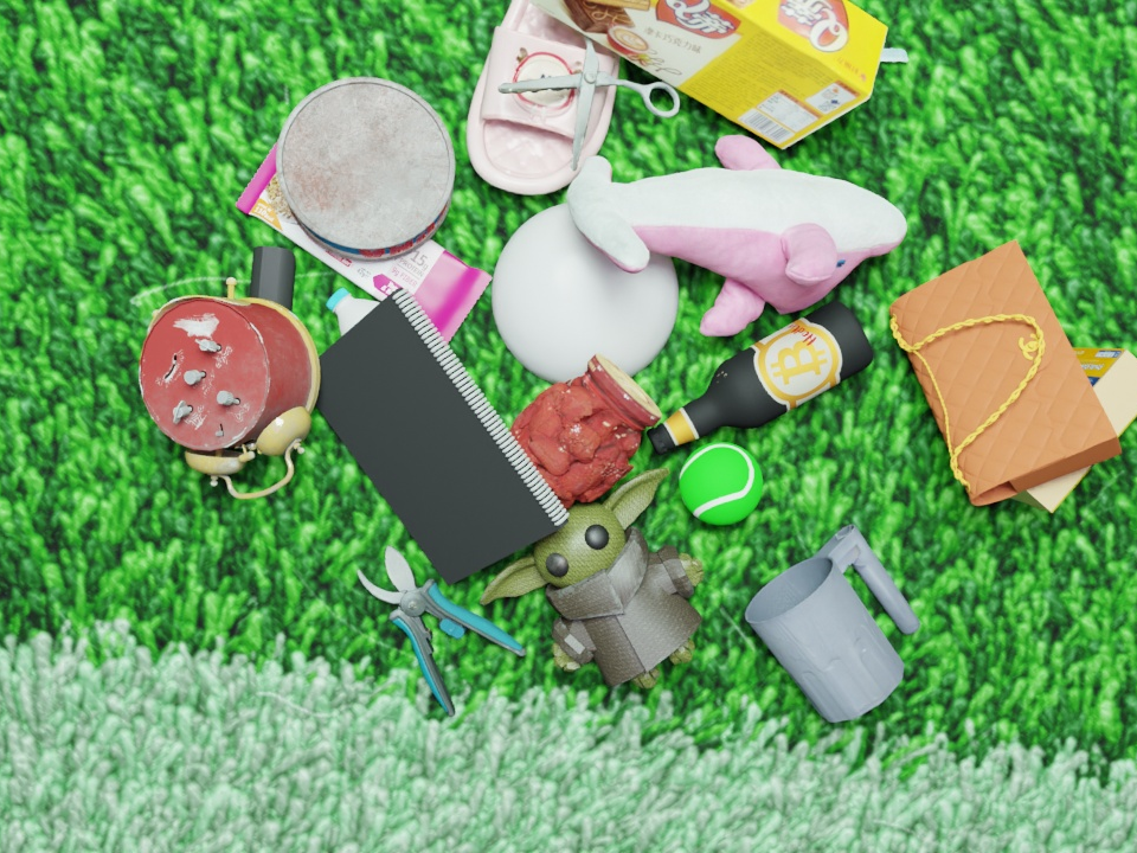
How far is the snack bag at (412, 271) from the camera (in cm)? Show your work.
Opposite edges: (253, 177), (471, 309)
Actual size ≈ 20.1 cm
Size in pixels = √((471 - 253)² + (309 - 177)²) = 255 px
Focal length ≈ 1090 px
Distance = focal length · actual size / size in pixels = 1090 · 20.1 / 255 = 85.9 cm
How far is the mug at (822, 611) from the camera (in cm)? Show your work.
Opposite edges: (790, 566), (887, 697)
Actual size ≈ 13.0 cm
Size in pixels = √((887 - 790)² + (697 - 566)²) = 163 px
Distance = focal length · actual size / size in pixels = 1090 · 13.0 / 163 = 86.9 cm
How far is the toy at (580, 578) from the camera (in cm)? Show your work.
Opposite edges: (481, 602), (667, 471)
Actual size ≈ 17.8 cm
Size in pixels = √((667 - 481)² + (602 - 471)²) = 228 px
Distance = focal length · actual size / size in pixels = 1090 · 17.8 / 228 = 85.1 cm
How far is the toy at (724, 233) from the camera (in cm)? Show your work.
Opposite edges: (582, 165), (845, 278)
Actual size ≈ 21.5 cm
Size in pixels = √((845 - 582)² + (278 - 165)²) = 286 px
Distance = focal length · actual size / size in pixels = 1090 · 21.5 / 286 = 81.9 cm
